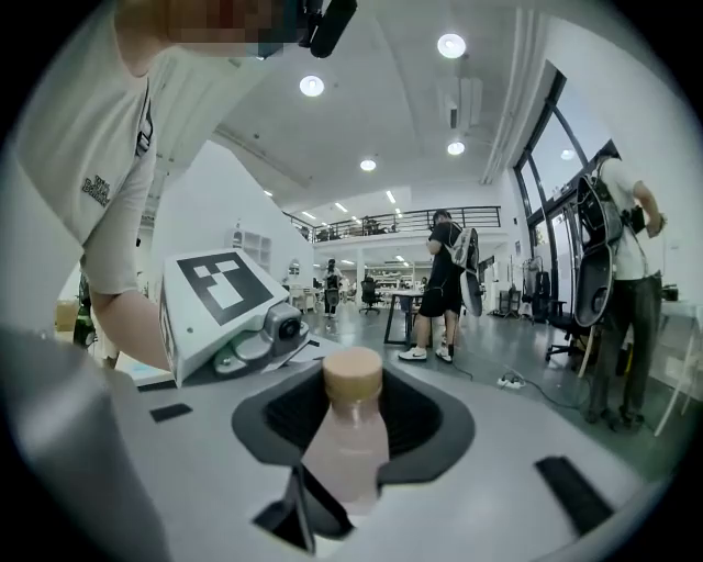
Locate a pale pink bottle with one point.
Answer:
[349, 456]

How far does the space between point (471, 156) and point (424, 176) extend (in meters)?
1.970

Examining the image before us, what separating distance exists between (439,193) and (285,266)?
20.295ft

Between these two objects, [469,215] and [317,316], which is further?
[469,215]

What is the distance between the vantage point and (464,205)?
5.229 meters

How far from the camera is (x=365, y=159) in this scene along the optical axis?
18.199 ft

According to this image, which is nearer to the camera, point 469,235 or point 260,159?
point 469,235

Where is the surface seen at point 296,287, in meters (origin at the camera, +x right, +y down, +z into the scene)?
(-1.624, 0.170, 4.412)

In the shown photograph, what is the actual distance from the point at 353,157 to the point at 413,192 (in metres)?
2.796

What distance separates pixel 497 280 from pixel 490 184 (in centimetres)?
361.1

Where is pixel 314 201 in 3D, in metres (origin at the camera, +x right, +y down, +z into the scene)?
(-2.139, -4.220, 8.166)

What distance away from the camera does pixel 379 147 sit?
4887mm

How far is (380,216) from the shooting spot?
22.711 feet

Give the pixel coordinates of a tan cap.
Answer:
[353, 375]

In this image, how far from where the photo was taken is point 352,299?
7.499 m

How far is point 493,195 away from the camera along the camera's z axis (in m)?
4.658

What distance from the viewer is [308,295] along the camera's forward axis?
4871mm

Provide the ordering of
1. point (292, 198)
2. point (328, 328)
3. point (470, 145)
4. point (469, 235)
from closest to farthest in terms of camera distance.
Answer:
point (469, 235) < point (328, 328) < point (470, 145) < point (292, 198)

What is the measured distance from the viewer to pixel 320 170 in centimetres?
631.5
